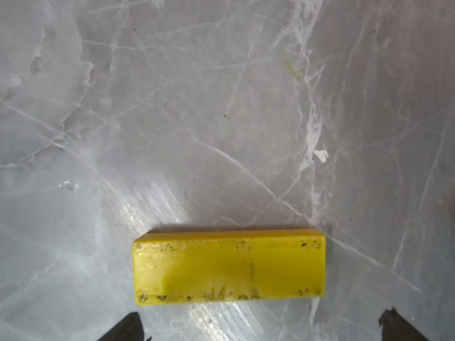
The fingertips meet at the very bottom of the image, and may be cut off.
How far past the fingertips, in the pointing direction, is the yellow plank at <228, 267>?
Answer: 2.3 centimetres
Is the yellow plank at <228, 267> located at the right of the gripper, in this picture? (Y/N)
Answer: N
